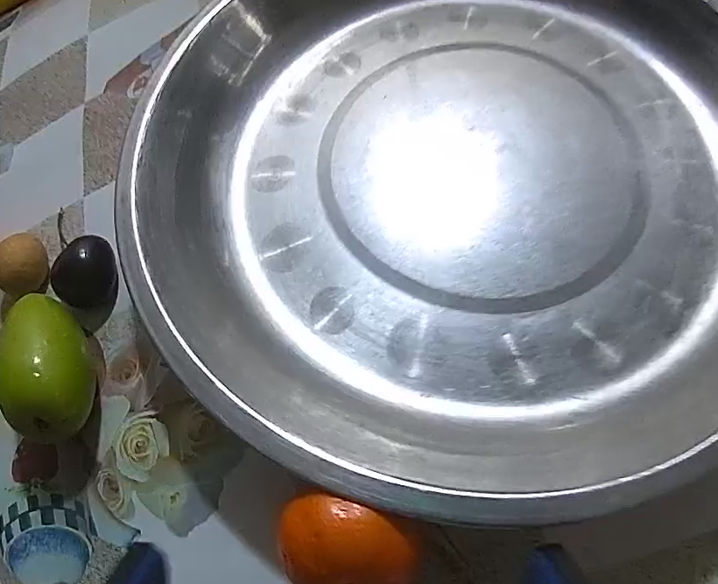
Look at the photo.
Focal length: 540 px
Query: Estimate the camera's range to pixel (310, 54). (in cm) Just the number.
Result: 20.6
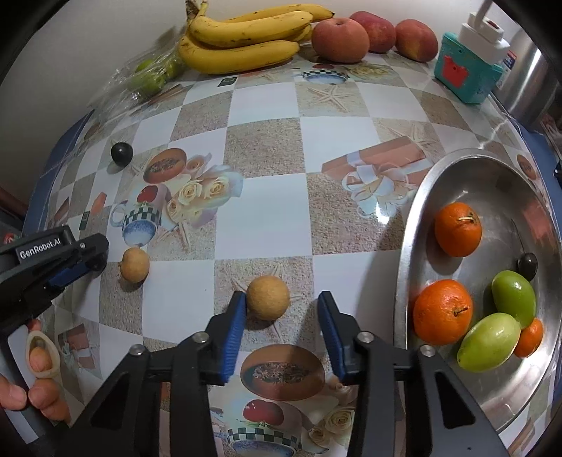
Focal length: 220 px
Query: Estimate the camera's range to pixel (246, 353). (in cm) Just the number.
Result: 12.3
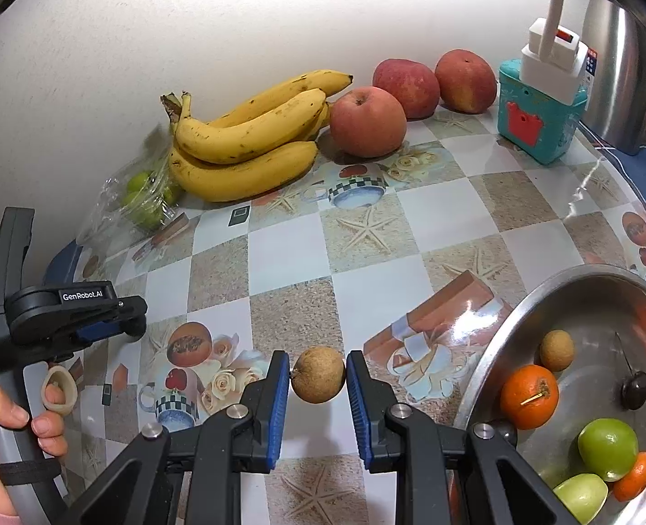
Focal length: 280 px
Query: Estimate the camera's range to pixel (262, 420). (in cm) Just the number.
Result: 7.2
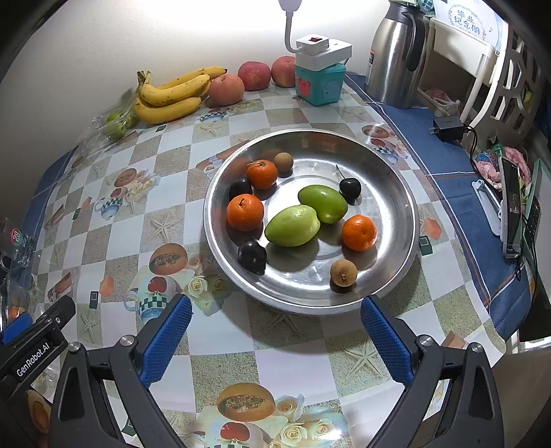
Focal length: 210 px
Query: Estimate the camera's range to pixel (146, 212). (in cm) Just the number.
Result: 25.7
